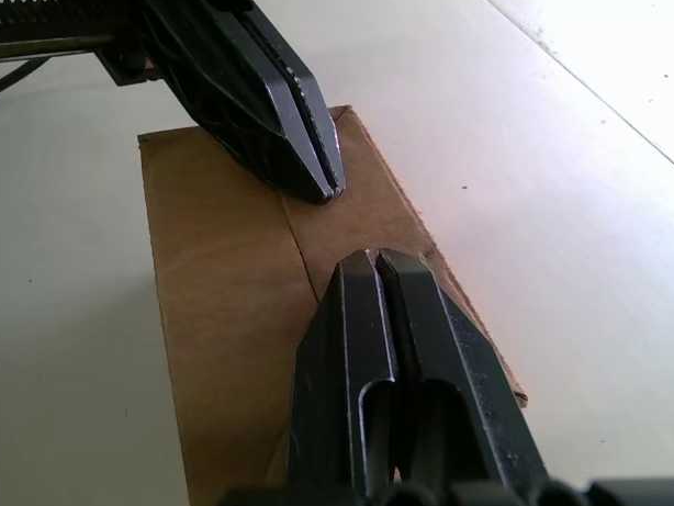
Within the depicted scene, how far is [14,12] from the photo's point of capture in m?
0.102

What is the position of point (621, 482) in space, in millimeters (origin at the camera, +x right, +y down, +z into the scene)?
(33, 27, 50)

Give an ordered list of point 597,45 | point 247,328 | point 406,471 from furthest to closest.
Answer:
point 597,45 → point 247,328 → point 406,471

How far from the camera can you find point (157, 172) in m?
0.121

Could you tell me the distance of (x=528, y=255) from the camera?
17.9 centimetres

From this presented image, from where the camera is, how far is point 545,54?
26.7 centimetres

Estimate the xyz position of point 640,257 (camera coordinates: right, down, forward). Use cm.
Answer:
(12.5, 0.2, 17.7)

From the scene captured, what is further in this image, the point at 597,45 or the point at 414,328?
the point at 597,45

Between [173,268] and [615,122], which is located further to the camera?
[615,122]

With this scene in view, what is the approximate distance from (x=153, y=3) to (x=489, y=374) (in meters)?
0.114

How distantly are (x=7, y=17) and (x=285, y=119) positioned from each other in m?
0.071

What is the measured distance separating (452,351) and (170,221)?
8.2 cm

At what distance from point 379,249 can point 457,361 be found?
0.049 metres

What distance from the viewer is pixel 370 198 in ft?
0.395

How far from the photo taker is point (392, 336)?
0.069m

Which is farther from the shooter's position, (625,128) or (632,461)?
(625,128)

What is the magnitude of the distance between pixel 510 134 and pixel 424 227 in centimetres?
13.7

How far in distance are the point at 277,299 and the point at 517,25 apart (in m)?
0.286

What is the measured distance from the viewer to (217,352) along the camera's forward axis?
0.302 feet

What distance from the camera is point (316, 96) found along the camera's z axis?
10.9cm

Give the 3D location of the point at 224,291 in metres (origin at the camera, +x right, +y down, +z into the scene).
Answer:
(-0.027, 0.009, 0.102)

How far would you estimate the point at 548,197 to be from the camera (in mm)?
197

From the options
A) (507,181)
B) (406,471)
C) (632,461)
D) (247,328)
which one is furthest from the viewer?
(507,181)
